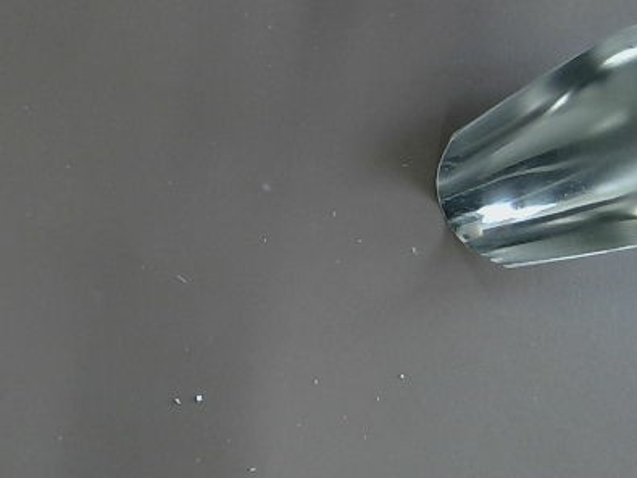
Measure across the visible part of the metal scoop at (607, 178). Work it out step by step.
True size: about 9.4 cm
Opposite edges: (586, 51), (619, 248)
Size in the image = sqrt((619 - 586)^2 + (248 - 51)^2) = 200 px
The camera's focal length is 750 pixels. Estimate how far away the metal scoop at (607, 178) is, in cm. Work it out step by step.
Distance from the camera = focal length * true size / size in the image = 750 * 9.4 / 200 = 35.2 cm
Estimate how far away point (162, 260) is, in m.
0.383
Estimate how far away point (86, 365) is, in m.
0.382
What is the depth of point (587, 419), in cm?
36.6
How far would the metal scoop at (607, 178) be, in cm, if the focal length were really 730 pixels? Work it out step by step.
Distance from the camera = focal length * true size / size in the image = 730 * 9.4 / 200 = 34.3 cm
